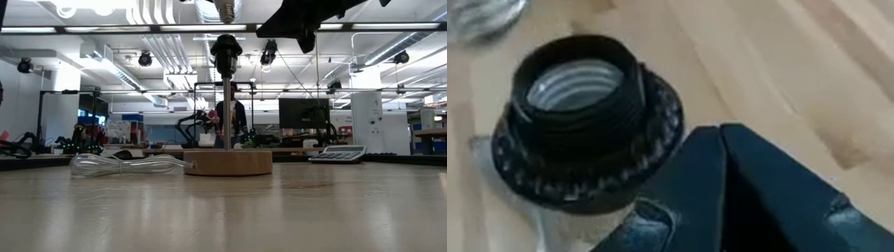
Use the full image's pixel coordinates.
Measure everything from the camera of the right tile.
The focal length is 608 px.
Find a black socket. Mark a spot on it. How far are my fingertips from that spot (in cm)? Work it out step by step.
Where the fingertips would meet: at (739, 149), depth ~ 10.9 cm
Black socket: at (586, 117), depth ~ 15.2 cm
Forward = object depth - fingertip depth = 15.2 - 10.9 = 4.3 cm
Right of the fingertips ~ -3.4 cm
Down from the fingertips ~ -0.1 cm
Total distance = sqrt(forward**2 + right**2 + down**2) = sqrt(4.3**2 + (-3.4)**2 + (-0.1)**2) = 5.5 cm
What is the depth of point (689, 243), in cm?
6.5
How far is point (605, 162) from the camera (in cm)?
15.5
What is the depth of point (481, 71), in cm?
51.6
